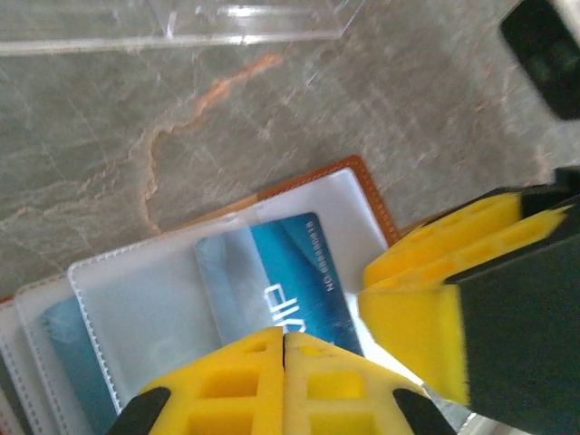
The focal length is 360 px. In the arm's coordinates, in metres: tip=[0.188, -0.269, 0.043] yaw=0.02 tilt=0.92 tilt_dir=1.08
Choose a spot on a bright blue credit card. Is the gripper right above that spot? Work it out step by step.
Bright blue credit card: at (268, 272)
Spot straight below the gripper: (238, 347)
Offset right in the image ≈ 0.005 m
Offset up in the image ≈ 0.024 m
Image right, in the arm's axes = (cos(yaw), sin(yaw)) = (cos(0.02), sin(0.02)) = (1.000, 0.020)
Image up, in the arm's axes = (-sin(yaw), cos(yaw)) = (-0.020, 1.000)
Move = offset right × image right + offset up × image up = 0.005 × (1.000, 0.020) + 0.024 × (-0.020, 1.000) = (0.005, 0.024) m
Target = tip + move = (0.188, -0.269) + (0.005, 0.024) = (0.193, -0.245) m
Length of the move = √(0.005² + 0.024²) = 0.025 m
Lined up (within 0.02 m)? 0.025 ≥ 0.02, so no
